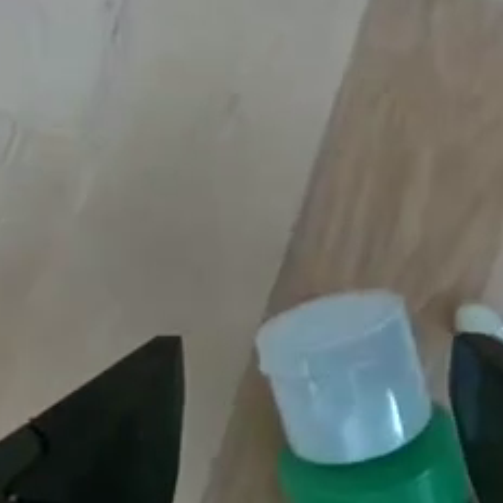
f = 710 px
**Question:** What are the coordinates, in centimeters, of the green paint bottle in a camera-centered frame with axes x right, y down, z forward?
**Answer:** (1.8, 3.7, 11.2)

